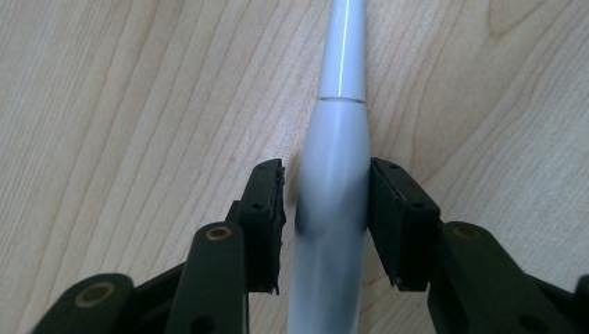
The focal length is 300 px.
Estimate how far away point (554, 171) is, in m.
0.10
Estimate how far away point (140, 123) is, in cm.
12.7
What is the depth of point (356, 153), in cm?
8.5
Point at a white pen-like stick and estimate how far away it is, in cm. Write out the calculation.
Pixel: (324, 308)
Edge pixels: (301, 164), (368, 170)
Size in the image = √((368 - 301)² + (170 - 164)²) = 67 px
Real size ≈ 1.9 cm
Distance = focal length × real size / size in the image = 300 × 1.9 / 67 = 8.5 cm
